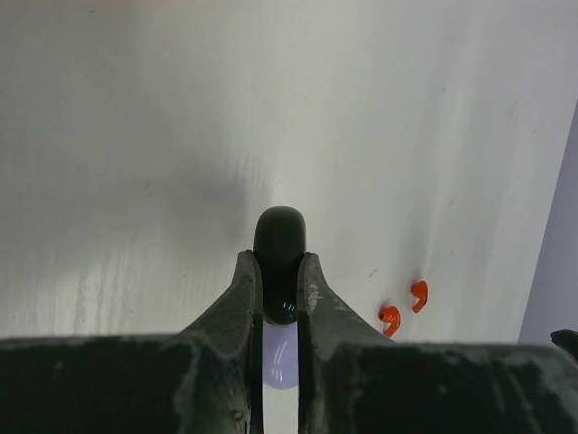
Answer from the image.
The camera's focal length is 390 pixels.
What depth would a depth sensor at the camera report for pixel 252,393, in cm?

around 7.3 cm

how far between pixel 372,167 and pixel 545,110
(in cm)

around 38.6 cm

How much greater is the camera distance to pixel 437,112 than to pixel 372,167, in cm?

around 4.5 cm

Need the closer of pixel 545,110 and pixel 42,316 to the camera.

pixel 42,316

